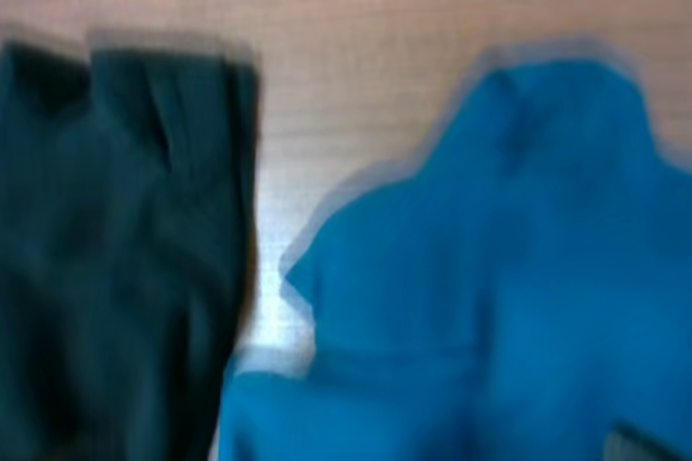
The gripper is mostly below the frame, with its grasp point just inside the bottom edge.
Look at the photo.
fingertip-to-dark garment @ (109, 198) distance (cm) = 16.6
